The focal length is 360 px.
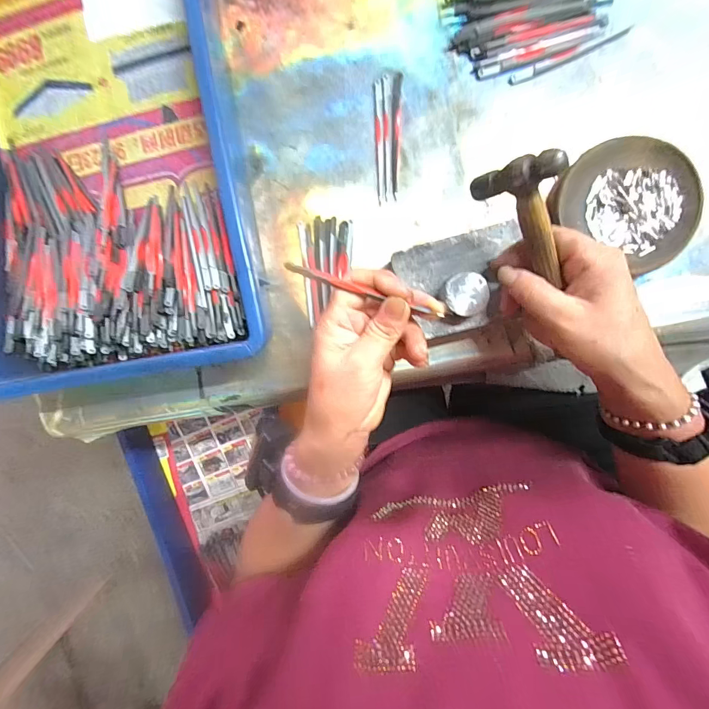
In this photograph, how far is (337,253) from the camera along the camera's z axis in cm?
34.5

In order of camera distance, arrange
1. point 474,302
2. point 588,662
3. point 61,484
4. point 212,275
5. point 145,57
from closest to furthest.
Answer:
point 588,662 → point 474,302 → point 212,275 → point 145,57 → point 61,484

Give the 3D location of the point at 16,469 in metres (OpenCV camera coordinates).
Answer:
(-0.968, 0.329, 1.027)

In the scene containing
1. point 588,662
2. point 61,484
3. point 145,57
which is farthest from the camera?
point 61,484

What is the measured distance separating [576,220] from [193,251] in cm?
33.7

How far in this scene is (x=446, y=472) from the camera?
33.1 cm

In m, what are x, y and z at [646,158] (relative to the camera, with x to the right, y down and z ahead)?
(0.244, -0.164, 0.299)

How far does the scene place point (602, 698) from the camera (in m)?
0.16

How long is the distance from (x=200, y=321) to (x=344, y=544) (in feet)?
0.73

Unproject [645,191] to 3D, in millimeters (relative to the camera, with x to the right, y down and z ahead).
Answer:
(249, -140, 306)

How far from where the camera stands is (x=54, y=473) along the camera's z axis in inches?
39.79

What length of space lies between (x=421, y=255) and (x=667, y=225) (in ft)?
0.69

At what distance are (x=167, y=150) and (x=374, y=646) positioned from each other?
17.45 inches

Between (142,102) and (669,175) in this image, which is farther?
(142,102)

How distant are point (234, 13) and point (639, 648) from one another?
0.55 meters

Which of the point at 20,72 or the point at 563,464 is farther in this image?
the point at 20,72

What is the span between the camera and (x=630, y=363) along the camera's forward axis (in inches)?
9.02

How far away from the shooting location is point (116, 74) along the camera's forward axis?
1.164 ft

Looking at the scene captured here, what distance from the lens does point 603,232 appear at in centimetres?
31.2

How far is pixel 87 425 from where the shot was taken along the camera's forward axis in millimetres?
403

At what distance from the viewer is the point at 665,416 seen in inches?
9.46

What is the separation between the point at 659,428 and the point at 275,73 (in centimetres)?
43.7
